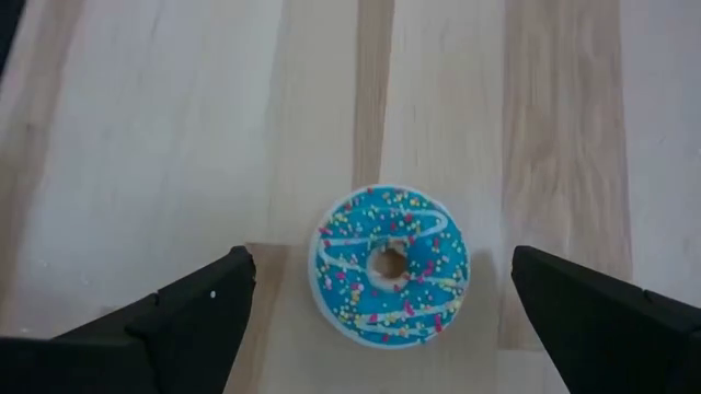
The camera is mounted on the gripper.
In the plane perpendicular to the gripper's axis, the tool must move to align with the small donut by 0.0 centimetres right and 0.3 centimetres up.
